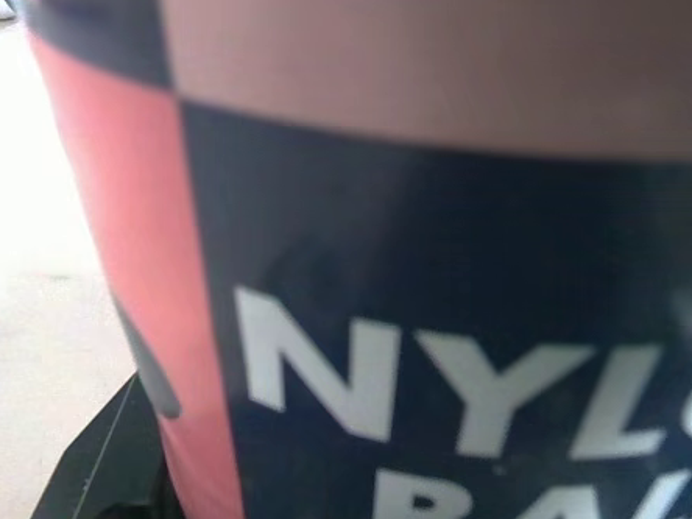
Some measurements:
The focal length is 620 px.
Which is nearest the camera out of point (x=371, y=35) and point (x=7, y=388)?
1) point (x=7, y=388)
2) point (x=371, y=35)
Answer: 2)
Tell me the distance between the camera and point (x=511, y=119).
1) 6.2 cm
2) 3.7 cm
Answer: 2)
the depth at point (x=237, y=320)?
1) 4.8 cm
2) 3.3 cm
Answer: 1)
Can you estimate how far point (x=356, y=131) is from point (x=658, y=102)?
1) 3.1 cm
2) 1.8 cm
Answer: 2)
